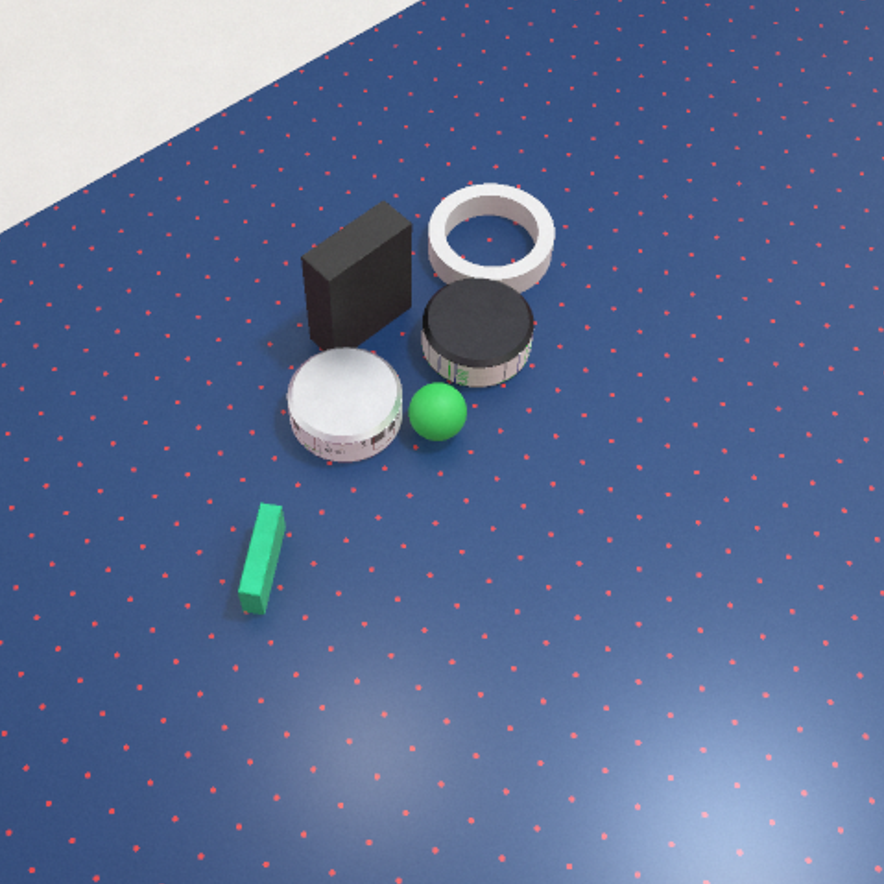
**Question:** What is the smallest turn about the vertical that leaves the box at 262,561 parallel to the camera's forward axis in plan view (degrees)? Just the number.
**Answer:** 6

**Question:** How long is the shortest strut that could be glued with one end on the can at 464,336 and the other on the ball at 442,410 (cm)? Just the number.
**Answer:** 2

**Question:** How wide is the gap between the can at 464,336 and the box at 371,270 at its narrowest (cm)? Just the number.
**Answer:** 2

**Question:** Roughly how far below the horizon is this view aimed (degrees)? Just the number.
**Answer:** 59

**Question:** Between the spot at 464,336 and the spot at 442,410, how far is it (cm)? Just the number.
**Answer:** 7

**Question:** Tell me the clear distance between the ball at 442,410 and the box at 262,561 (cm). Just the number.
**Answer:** 12

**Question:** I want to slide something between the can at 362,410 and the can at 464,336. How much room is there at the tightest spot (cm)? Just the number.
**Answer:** 4

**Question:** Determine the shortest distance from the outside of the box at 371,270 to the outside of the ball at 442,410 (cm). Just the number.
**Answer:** 8

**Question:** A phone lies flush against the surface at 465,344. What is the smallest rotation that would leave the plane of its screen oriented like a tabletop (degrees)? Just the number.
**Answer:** 0

